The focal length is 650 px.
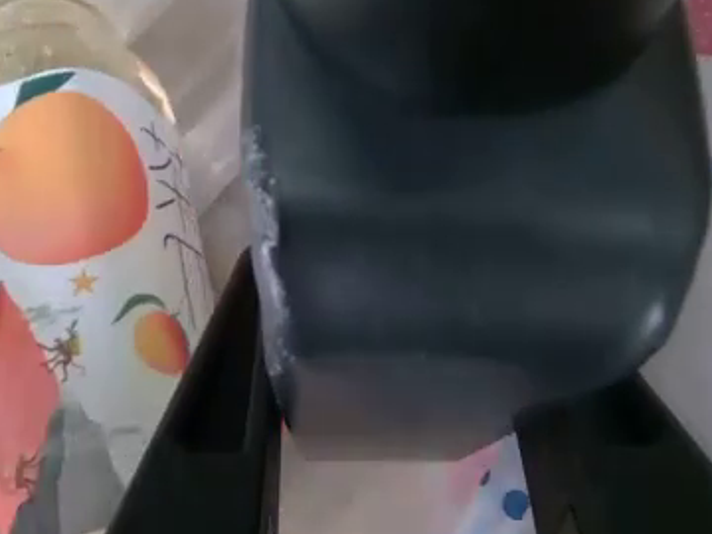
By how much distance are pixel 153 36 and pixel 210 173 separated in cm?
4.7

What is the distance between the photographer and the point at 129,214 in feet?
0.48

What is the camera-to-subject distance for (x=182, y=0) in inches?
7.93

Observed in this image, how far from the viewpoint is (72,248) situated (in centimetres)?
13.7

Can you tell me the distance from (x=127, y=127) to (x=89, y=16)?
0.04m

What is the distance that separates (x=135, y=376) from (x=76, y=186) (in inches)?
1.79

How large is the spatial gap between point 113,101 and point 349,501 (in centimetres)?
12.0

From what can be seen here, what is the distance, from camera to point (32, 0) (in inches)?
6.81

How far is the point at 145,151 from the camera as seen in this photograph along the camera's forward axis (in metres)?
0.16

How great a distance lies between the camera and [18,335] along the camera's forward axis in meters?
0.13

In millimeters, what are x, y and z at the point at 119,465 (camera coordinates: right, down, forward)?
(-46, 39, 124)

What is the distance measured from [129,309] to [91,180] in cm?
3.2

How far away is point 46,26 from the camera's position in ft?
0.55

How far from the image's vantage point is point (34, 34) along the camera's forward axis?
0.16m

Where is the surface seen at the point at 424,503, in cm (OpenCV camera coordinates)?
(1.8, 6.4, 17.4)

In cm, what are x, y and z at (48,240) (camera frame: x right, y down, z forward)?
(-6.5, -0.6, 13.6)

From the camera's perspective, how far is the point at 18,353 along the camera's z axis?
0.12m
